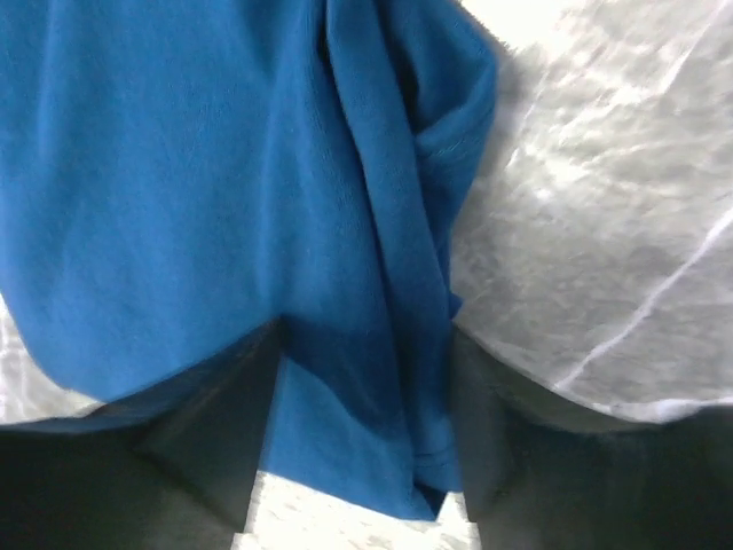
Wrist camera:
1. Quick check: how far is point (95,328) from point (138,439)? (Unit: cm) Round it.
17 cm.
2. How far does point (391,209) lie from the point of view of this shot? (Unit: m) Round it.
0.11 m.
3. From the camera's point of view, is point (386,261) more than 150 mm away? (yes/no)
No.
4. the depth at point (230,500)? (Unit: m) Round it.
0.10 m.
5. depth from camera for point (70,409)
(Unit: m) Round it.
0.33 m.
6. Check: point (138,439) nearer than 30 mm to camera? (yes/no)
No.
